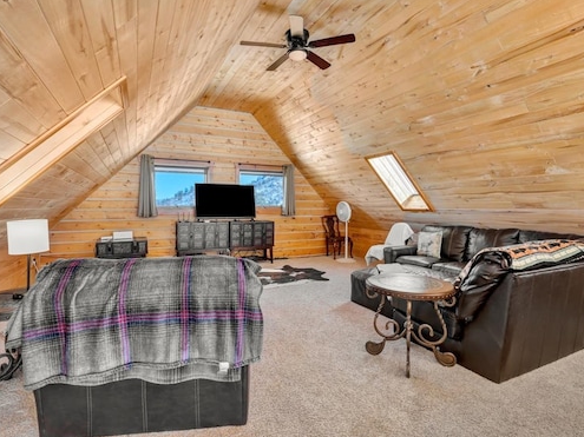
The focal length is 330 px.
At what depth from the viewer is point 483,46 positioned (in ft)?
8.89

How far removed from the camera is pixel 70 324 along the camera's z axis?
5.57 ft

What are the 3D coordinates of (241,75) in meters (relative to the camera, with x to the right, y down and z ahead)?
(-0.75, -2.12, 4.77)

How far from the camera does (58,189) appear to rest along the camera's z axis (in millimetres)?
3150

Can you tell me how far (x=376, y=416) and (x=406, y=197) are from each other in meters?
4.39

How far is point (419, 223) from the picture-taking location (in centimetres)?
599

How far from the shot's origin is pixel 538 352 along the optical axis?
2.59 m

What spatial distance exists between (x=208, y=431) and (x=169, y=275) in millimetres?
929

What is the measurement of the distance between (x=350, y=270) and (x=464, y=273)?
3.63 meters

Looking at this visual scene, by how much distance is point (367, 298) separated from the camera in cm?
394

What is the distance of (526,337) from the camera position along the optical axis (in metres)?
2.46

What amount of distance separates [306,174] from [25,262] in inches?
207

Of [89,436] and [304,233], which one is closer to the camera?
[89,436]

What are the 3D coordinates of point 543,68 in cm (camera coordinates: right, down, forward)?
(201, -120, 258)

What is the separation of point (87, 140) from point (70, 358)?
4.99ft

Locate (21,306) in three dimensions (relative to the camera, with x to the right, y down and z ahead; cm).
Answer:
(-135, 44, 165)

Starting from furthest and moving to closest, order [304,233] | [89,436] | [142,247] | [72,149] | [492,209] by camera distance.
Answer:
[304,233]
[142,247]
[492,209]
[72,149]
[89,436]

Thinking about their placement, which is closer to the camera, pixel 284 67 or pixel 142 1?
pixel 142 1

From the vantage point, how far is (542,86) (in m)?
2.70

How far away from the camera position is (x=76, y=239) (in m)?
5.81

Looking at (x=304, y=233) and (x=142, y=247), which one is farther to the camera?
(x=304, y=233)

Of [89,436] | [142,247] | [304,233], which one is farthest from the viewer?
[304,233]

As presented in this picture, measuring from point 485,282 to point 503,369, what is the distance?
0.63m
